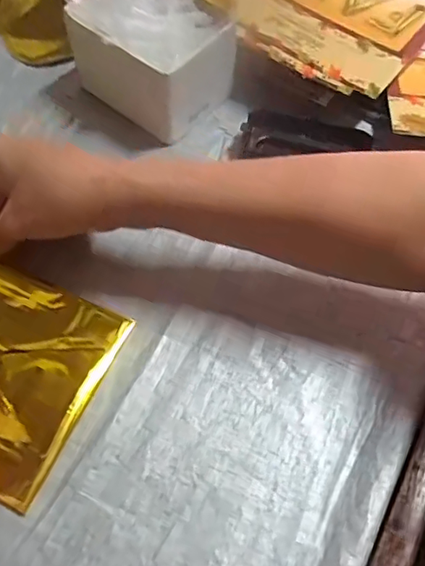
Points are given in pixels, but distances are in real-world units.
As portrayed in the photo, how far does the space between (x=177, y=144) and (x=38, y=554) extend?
0.325 metres

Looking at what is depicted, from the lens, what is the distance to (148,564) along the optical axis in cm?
30.1

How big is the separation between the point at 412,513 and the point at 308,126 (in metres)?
0.307

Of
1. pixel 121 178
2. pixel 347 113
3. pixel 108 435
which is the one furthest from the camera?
pixel 347 113

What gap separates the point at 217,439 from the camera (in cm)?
33.2

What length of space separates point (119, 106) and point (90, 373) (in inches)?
9.70

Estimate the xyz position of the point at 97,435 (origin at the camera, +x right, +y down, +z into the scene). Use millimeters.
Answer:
(-75, 100, 335)

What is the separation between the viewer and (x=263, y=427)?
1.104ft

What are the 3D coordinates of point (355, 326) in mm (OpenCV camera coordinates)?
(105, 32, 369)

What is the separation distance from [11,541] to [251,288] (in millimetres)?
224

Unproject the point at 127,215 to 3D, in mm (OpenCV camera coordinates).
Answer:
(-52, -42, 309)

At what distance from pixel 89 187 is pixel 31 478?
18.5cm

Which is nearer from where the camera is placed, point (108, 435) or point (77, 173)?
point (77, 173)

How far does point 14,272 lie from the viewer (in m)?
0.379

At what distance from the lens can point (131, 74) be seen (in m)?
0.423

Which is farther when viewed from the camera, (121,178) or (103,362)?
(103,362)

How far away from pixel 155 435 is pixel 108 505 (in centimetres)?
4.9

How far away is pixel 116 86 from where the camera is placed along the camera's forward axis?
0.440 metres

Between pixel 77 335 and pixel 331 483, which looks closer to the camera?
pixel 331 483

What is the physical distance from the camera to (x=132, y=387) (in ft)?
1.149

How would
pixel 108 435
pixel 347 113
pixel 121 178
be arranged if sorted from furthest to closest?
pixel 347 113
pixel 108 435
pixel 121 178

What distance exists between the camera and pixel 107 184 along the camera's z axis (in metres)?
0.298

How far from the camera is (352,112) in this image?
463 millimetres
